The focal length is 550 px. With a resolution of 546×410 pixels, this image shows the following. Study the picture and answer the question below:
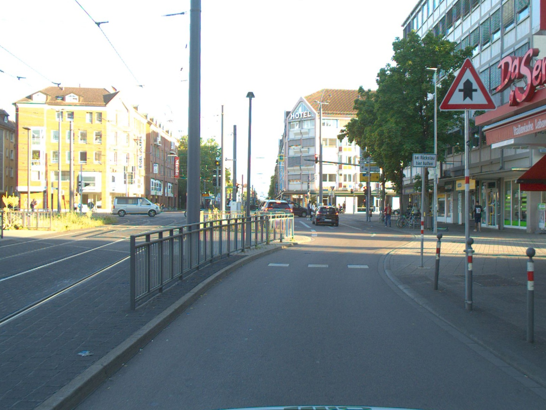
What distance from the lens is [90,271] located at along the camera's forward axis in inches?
474

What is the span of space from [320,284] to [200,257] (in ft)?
8.58

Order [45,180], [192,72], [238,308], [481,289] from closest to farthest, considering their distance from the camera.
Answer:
[238,308] → [481,289] → [192,72] → [45,180]

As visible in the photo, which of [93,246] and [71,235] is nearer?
[93,246]

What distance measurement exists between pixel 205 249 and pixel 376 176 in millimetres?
42257

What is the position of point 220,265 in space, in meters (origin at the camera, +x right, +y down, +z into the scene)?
(-1.19, 1.33, 12.76)

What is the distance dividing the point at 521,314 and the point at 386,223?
106ft

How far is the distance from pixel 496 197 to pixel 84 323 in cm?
3190

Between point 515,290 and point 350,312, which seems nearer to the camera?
point 350,312

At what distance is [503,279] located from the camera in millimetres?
10951

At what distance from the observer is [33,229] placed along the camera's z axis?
1044 inches

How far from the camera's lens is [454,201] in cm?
4180

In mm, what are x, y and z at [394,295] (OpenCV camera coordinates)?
(2134, 1502, 9569)

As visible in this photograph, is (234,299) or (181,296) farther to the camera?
(234,299)

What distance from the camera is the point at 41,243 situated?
19732 mm

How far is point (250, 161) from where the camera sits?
16977 mm

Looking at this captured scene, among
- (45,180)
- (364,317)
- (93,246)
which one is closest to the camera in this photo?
(364,317)

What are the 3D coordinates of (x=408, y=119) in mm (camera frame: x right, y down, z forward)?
(8449, -5102, 33929)

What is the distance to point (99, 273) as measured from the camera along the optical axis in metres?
11.6

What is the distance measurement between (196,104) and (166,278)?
6.11 metres

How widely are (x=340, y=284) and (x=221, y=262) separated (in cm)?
379

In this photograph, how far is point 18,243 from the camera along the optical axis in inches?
791

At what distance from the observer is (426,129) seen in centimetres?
3307
